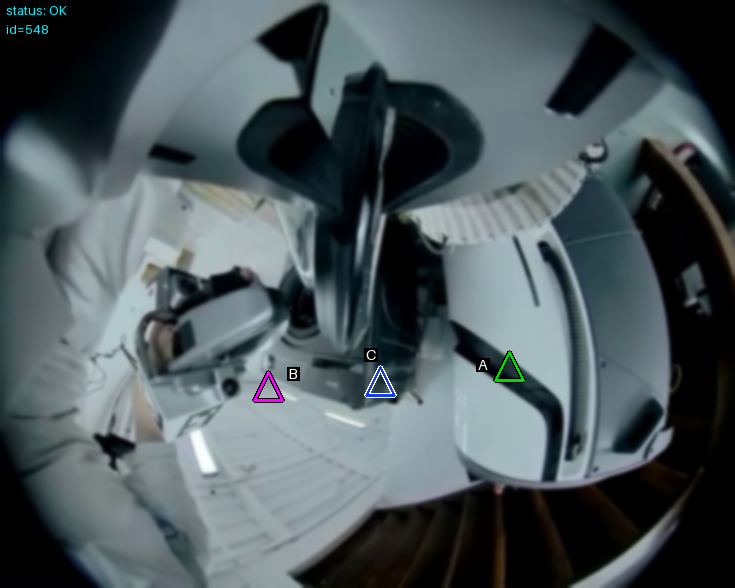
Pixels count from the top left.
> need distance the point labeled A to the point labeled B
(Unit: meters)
Roughly 6.78 meters
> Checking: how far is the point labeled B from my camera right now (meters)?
Roughly 5.15 meters
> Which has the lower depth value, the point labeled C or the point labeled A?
The point labeled A
